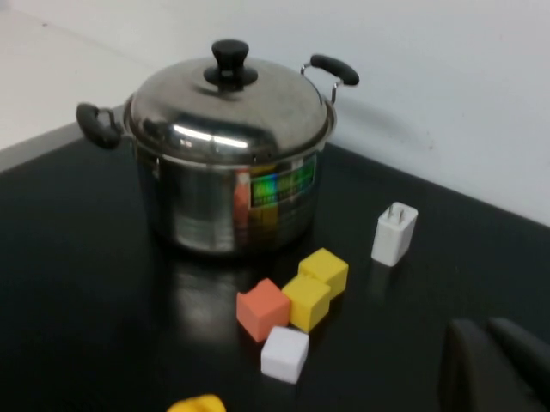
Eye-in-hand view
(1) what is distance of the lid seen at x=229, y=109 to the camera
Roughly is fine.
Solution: ~49 cm
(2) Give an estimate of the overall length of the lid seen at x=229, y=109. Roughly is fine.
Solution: ~20 cm
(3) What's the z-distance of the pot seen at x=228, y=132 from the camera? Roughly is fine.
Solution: ~47 cm
